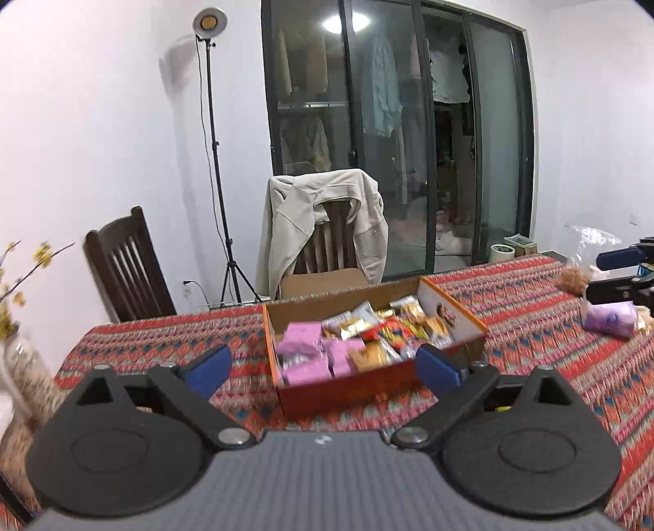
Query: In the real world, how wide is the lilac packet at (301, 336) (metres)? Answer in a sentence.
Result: The lilac packet at (301, 336) is roughly 0.062 m across.
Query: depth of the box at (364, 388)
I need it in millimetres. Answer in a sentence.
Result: The z-distance from the camera to the box at (364, 388) is 376 mm.
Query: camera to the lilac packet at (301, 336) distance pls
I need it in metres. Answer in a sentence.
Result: From where the picture was taken, the lilac packet at (301, 336) is about 0.488 m away.
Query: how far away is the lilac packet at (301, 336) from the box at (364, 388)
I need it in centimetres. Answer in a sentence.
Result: From the box at (364, 388) to the lilac packet at (301, 336) it is 15.2 cm.
